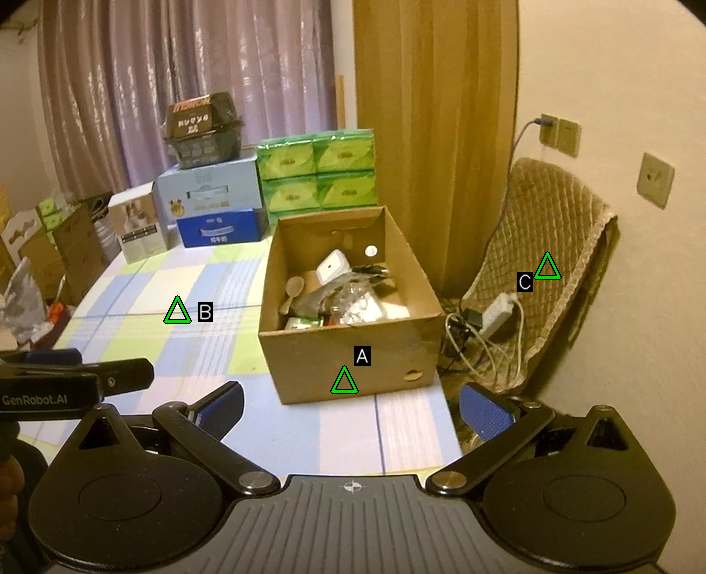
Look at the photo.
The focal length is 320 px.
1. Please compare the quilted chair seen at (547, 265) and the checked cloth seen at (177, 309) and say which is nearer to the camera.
the checked cloth
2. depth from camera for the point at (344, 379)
406 mm
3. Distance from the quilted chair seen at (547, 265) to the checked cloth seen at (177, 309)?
865 mm
